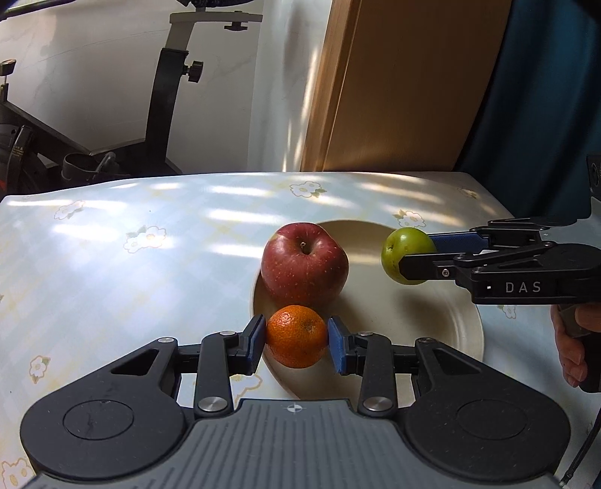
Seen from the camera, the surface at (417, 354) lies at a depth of 3 in.
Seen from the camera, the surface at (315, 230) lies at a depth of 8 in.
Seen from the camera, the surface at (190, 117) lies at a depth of 32 in.
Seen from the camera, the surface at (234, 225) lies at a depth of 11 in.
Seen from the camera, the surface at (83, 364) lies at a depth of 6 in.
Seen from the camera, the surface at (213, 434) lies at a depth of 2 in.
